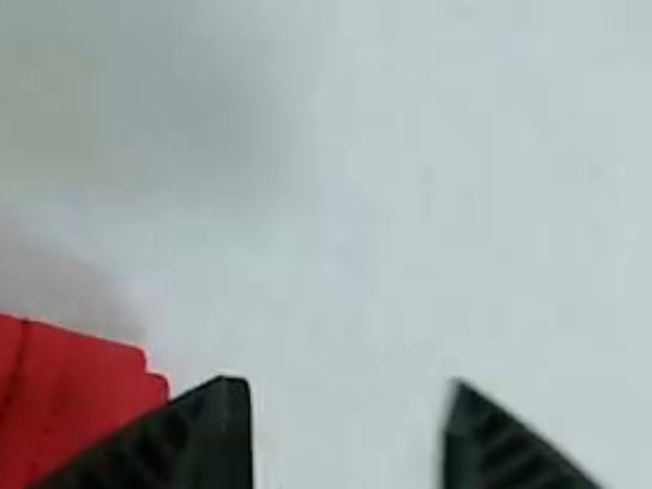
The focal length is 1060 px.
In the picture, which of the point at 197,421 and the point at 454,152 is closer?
the point at 197,421

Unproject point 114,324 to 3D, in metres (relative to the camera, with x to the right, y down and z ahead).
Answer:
(-0.033, 0.012, 0.165)

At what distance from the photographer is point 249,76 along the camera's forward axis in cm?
16.6

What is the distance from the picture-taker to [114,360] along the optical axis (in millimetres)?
163

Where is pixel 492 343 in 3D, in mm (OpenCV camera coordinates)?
(27, 16, 173)

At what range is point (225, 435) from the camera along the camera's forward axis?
0.125m

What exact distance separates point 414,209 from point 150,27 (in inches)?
1.98

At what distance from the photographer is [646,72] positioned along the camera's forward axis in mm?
176

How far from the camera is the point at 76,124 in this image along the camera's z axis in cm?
16.3

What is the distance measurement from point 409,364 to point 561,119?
47 millimetres

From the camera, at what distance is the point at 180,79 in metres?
0.165

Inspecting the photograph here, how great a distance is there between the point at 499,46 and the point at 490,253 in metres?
0.033

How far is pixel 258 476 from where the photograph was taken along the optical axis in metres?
0.169

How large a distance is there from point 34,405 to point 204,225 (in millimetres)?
37

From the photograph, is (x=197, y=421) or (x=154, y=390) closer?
(x=197, y=421)

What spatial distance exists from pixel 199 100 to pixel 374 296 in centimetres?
4.1

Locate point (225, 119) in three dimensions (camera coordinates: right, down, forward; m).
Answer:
(-0.016, -0.020, 0.166)

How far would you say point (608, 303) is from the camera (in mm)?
176

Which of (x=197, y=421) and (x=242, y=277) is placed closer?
(x=197, y=421)

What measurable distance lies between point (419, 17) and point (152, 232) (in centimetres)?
5.4

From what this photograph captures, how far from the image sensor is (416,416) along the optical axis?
0.172 meters
